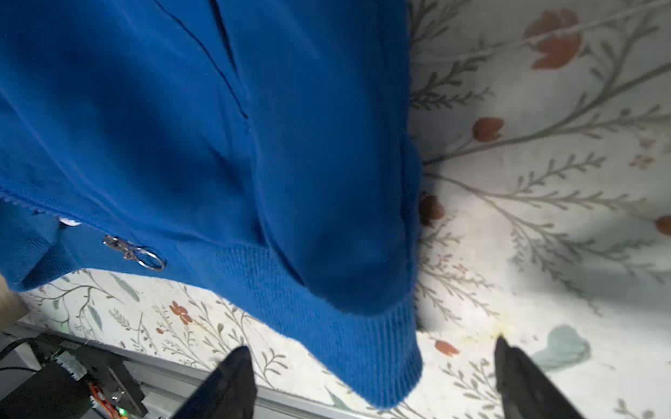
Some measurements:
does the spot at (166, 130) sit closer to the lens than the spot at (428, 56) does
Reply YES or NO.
NO

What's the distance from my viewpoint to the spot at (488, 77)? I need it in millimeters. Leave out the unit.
81

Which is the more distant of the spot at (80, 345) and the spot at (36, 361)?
spot at (36, 361)

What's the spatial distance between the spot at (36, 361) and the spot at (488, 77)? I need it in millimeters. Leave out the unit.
642

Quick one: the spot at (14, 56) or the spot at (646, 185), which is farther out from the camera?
spot at (14, 56)

